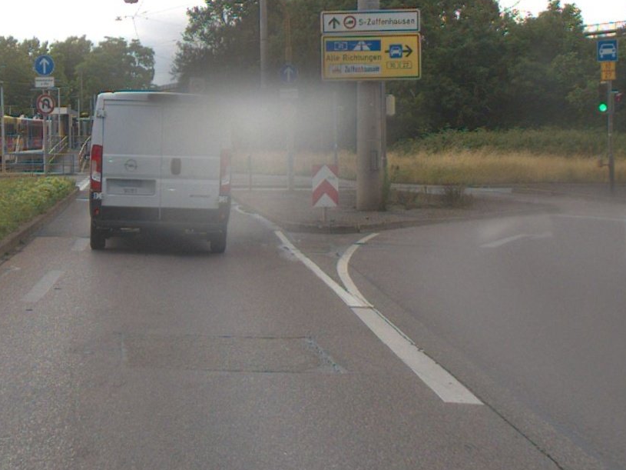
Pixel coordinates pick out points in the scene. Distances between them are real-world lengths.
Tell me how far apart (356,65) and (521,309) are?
1678 cm

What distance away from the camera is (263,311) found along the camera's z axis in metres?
11.3

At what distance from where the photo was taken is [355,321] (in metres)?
10.9

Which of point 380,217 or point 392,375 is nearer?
point 392,375

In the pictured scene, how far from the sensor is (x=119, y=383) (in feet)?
25.7

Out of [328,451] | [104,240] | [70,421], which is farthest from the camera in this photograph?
[104,240]

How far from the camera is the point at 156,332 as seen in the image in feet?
32.7

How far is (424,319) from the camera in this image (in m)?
11.2

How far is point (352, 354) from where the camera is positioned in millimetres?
9258

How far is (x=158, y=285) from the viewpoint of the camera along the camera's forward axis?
13072 millimetres

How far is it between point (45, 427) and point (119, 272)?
7.78 meters

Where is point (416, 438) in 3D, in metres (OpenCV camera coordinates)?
(0.54, 1.02, 6.71)

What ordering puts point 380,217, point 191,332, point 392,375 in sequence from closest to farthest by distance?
1. point 392,375
2. point 191,332
3. point 380,217

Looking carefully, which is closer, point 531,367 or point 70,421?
point 70,421

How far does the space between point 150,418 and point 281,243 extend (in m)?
12.7

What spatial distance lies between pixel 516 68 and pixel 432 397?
6354cm

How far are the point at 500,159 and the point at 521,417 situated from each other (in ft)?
142

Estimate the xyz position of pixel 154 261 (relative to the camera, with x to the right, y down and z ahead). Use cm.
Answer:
(-199, 33, 1555)

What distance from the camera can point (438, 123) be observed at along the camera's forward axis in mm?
71868

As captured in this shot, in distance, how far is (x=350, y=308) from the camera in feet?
38.5

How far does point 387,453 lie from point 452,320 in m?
4.92

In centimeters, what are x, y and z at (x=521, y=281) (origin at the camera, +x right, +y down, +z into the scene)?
(242, 50, 1494)

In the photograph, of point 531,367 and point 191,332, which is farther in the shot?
point 191,332
